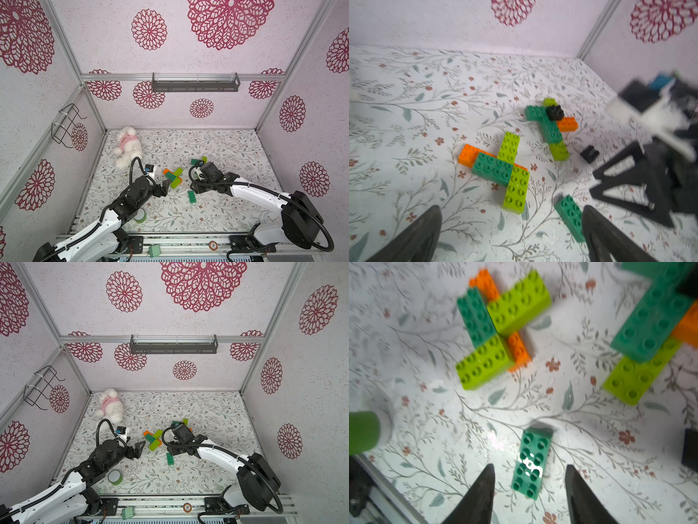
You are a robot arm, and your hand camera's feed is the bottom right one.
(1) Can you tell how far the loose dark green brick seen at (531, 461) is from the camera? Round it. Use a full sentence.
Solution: Relative to the camera, the loose dark green brick seen at (531, 461) sits at a depth of 16 cm.
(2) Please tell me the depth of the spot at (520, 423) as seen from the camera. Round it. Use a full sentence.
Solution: In this image, the depth of the spot at (520, 423) is roughly 19 cm.
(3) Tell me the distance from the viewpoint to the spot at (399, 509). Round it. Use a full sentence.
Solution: The camera's distance to the spot at (399, 509) comes out to 26 cm.
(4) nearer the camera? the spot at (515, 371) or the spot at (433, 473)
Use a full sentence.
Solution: Of the spot at (515, 371) and the spot at (433, 473), the one in front from the camera's view is the spot at (515, 371).
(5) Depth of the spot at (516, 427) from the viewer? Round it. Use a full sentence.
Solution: Judging by eye, the spot at (516, 427) is 19 cm from the camera.
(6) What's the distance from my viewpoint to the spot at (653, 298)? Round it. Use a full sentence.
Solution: Looking through the camera, the spot at (653, 298) is about 11 cm away.
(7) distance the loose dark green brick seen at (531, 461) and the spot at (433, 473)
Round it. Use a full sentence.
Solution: In the real scene, the loose dark green brick seen at (531, 461) and the spot at (433, 473) are separated by 17 cm, point to point.
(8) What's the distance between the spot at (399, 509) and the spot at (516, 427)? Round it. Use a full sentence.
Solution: The Euclidean distance from the spot at (399, 509) to the spot at (516, 427) measures 25 cm.
